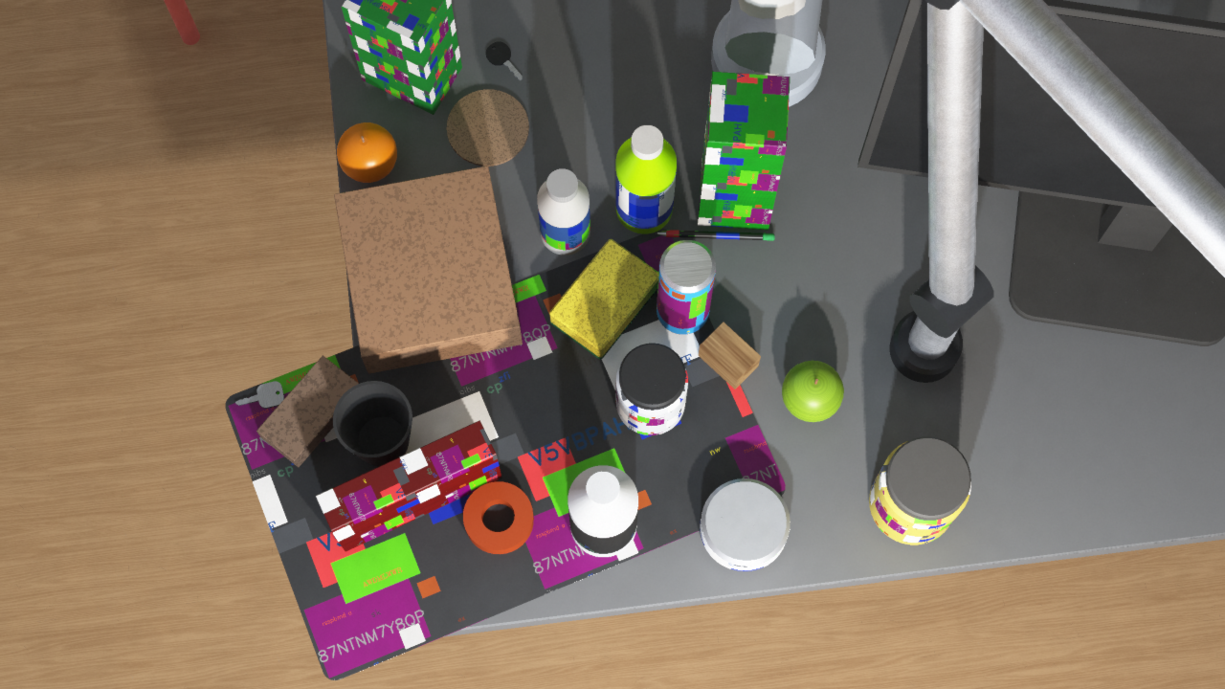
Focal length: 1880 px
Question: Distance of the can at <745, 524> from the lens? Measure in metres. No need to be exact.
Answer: That's 1.8 m.

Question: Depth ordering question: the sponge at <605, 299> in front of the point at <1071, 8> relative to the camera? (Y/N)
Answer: N

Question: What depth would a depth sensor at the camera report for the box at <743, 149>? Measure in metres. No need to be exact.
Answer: It's 1.7 m away.

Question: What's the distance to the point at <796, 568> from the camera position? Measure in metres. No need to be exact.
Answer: I'd say 1.8 m.

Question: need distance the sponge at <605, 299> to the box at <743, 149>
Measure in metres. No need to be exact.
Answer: I'd say 0.2 m.

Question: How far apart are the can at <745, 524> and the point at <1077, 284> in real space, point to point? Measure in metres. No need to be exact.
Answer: It's about 0.4 m.

